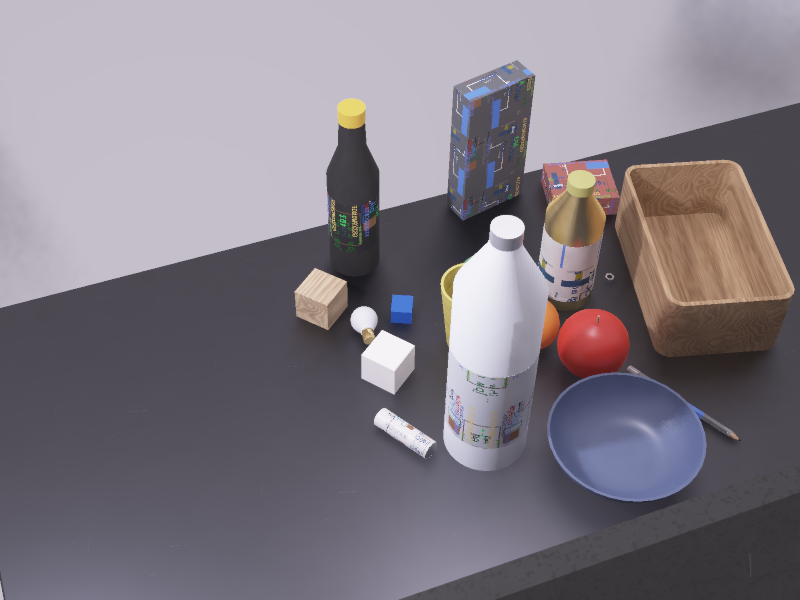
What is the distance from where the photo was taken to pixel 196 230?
93.13 inches

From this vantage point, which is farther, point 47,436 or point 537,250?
point 537,250

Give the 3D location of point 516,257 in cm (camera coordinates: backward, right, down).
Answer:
(-107.3, 10.3, -3.8)

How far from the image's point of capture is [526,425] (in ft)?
4.08

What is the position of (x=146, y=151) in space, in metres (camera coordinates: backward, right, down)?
(-2.521, -0.526, -0.308)

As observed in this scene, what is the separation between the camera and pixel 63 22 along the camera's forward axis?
2824 mm

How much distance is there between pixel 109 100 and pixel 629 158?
141.3cm

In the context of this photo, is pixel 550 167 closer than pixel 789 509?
No

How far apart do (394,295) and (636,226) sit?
0.29 meters

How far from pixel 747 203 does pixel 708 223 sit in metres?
0.09

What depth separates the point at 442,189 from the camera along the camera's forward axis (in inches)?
96.61

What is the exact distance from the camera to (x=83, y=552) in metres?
1.19

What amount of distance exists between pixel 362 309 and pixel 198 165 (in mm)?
1215

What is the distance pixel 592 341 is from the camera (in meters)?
1.30

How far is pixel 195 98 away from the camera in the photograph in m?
2.64

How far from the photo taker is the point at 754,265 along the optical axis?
142.5 cm

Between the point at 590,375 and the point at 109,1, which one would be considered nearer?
the point at 590,375
